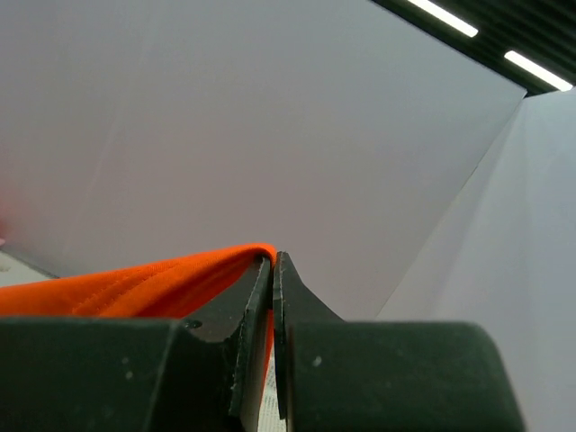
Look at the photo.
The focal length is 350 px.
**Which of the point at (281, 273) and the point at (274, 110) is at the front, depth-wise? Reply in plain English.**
It's the point at (281, 273).

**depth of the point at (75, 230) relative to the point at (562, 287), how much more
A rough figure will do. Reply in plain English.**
It's 51 centimetres deeper.

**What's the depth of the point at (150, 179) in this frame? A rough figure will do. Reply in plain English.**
90 centimetres.

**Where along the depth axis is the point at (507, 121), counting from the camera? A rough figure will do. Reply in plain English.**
The camera is 80 centimetres from the point at (507, 121).

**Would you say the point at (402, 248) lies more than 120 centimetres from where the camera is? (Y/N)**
N.

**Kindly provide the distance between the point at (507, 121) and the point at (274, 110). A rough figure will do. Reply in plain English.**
Close to 54 centimetres.

